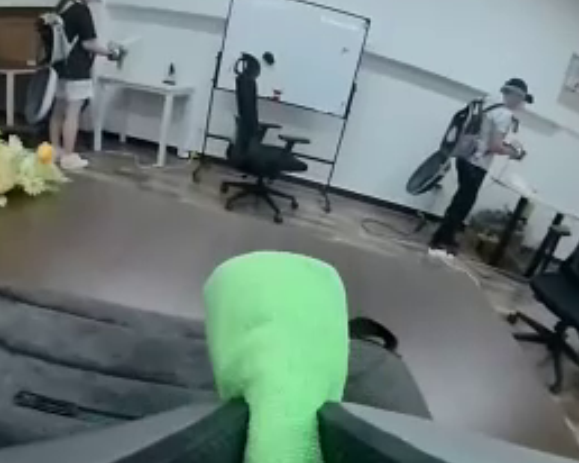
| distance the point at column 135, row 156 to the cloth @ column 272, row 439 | 3.52 metres |
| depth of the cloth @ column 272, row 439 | 0.09 metres |
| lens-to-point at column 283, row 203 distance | 2.90 metres |
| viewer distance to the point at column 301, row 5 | 2.51 metres |
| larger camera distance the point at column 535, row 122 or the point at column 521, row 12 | The point at column 535, row 122 |
